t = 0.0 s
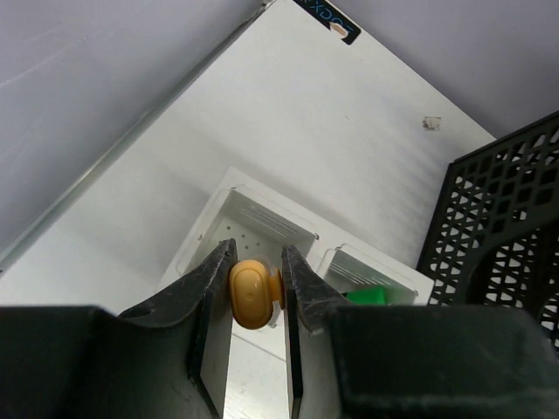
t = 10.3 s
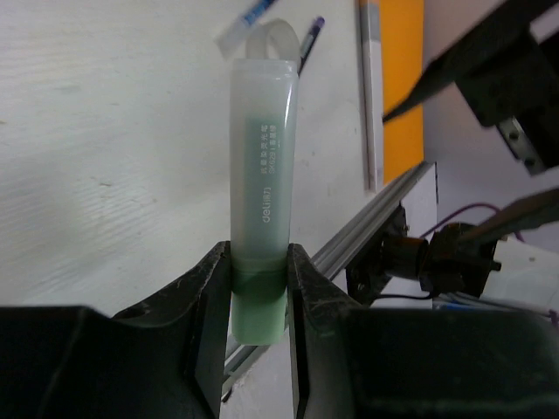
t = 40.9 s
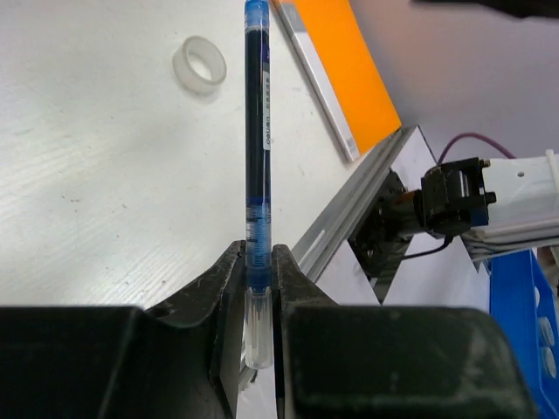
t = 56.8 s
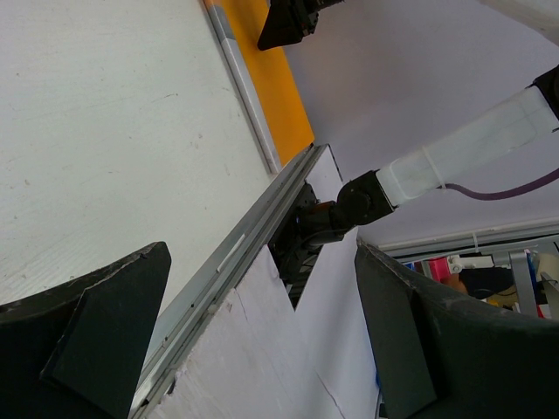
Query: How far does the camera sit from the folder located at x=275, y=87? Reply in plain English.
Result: I'd estimate 56.8 centimetres.
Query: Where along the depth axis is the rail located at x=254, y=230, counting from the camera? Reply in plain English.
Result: The depth is 43.9 centimetres.
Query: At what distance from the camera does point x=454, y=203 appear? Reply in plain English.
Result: 74.3 centimetres from the camera.
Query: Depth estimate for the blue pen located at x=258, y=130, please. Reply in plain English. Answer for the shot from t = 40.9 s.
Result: 12.6 centimetres.
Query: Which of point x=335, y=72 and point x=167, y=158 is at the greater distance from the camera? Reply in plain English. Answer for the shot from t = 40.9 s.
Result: Point x=335, y=72 lies farther out.
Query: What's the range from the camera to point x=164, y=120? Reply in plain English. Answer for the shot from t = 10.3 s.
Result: I'd estimate 22.5 centimetres.
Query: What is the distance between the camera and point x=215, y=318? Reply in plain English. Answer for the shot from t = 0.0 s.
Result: I'd say 9.8 centimetres.
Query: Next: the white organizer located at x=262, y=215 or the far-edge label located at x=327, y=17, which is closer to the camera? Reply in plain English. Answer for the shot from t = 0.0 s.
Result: I'd say the white organizer.
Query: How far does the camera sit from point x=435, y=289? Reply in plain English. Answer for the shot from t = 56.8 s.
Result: 9.2 centimetres.
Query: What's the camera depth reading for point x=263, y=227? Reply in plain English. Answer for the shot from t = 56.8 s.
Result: About 46.0 centimetres.
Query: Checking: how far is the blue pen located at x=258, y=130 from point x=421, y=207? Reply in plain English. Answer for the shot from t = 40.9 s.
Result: Around 39.1 centimetres, point to point.
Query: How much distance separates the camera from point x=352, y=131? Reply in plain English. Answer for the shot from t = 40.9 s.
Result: Maybe 50.3 centimetres.
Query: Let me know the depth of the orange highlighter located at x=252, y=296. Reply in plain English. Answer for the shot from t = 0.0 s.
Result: Somewhere near 11.6 centimetres.
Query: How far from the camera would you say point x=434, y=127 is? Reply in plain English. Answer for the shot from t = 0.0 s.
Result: I'd say 46.5 centimetres.
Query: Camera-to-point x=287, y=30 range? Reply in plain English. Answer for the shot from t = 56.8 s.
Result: I'd say 50.7 centimetres.
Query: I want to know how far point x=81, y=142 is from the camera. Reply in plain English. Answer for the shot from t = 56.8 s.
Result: 24.9 centimetres.
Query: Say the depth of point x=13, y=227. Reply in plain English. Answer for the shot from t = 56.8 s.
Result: It's about 19.9 centimetres away.
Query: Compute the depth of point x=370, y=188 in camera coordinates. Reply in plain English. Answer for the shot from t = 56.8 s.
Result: Around 45.6 centimetres.
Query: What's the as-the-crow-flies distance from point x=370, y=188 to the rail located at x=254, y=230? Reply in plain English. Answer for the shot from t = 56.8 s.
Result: Around 16.4 centimetres.
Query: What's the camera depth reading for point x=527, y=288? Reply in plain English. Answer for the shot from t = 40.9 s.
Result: I'd say 73.2 centimetres.
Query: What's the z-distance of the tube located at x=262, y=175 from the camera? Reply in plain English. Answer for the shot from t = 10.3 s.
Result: About 12.0 centimetres from the camera.
